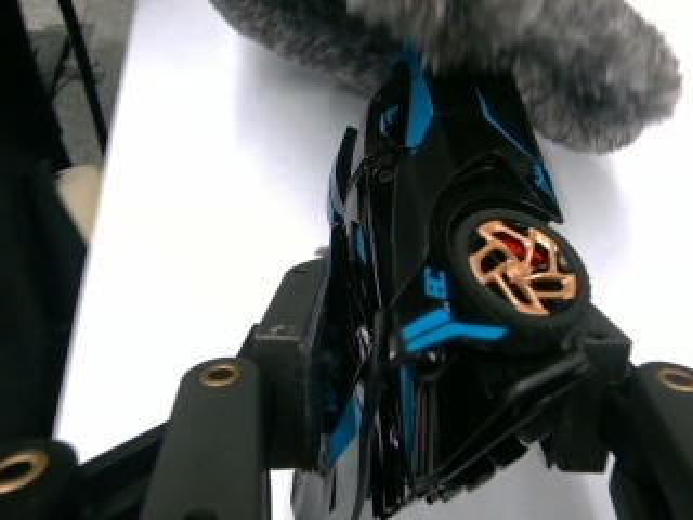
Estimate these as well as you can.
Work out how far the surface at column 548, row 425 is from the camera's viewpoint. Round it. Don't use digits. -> Seven centimetres.
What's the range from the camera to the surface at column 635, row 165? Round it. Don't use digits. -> Nineteen centimetres.
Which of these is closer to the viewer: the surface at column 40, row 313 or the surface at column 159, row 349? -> The surface at column 159, row 349.
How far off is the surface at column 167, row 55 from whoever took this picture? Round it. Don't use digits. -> Twenty-two centimetres.
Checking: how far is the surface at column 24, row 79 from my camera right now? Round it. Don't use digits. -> Thirty-nine centimetres.
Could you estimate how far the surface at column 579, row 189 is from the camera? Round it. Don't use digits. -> Eighteen centimetres.
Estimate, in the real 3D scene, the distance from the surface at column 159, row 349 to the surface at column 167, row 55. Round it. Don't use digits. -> Fourteen centimetres.
